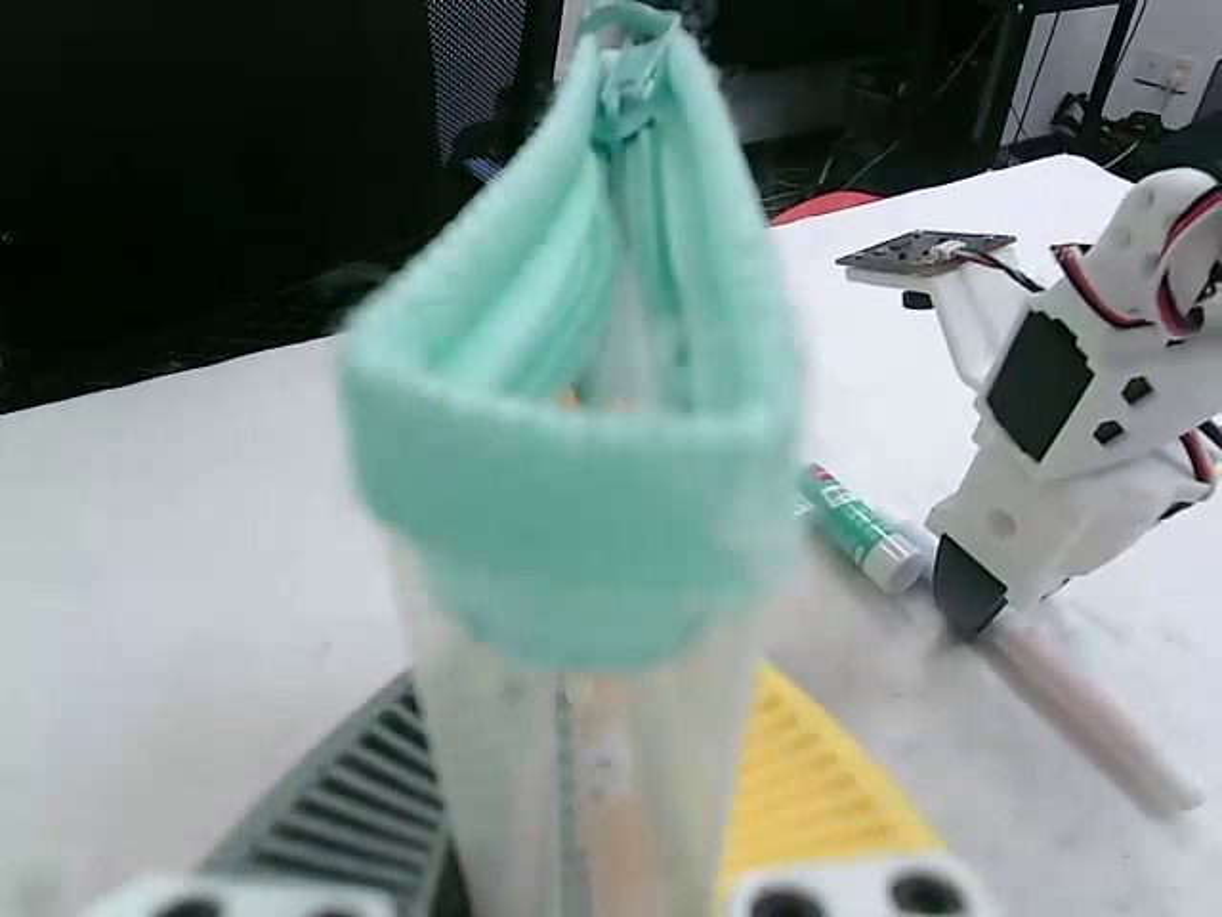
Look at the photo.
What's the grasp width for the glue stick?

20 mm

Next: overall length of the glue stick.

59 mm

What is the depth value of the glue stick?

324 mm

